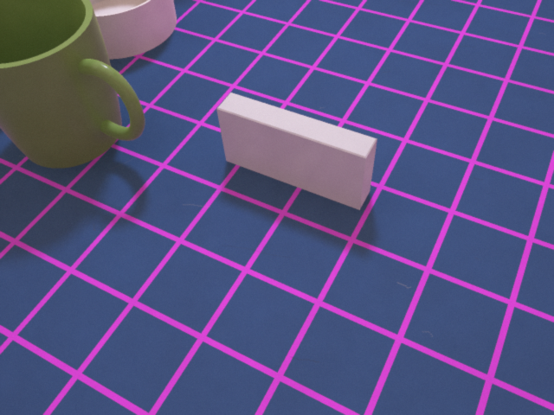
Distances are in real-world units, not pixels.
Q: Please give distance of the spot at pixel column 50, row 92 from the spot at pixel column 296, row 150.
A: 16.3 centimetres.
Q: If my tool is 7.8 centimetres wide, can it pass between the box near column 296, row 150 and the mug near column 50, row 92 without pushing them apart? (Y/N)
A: N.
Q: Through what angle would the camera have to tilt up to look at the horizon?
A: 52 degrees.
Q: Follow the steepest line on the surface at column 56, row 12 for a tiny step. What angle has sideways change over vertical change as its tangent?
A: 2 degrees.
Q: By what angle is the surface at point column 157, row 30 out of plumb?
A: 2 degrees.
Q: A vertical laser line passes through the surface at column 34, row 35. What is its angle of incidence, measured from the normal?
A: 87 degrees.
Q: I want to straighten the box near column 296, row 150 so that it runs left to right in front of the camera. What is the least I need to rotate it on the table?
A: 28 degrees.
